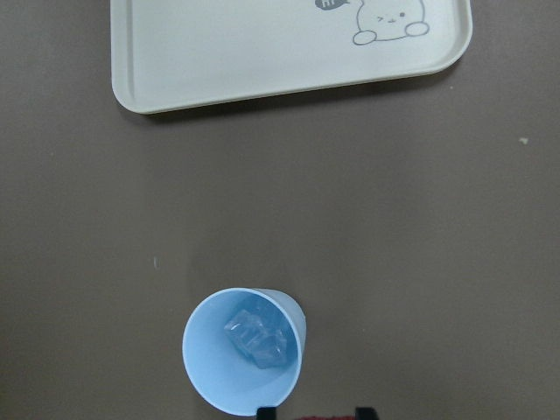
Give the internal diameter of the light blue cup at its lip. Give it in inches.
2.8
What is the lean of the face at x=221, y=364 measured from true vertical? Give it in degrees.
7
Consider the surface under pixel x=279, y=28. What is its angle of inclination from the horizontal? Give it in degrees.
1
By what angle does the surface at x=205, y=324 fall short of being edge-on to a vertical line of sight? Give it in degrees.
9
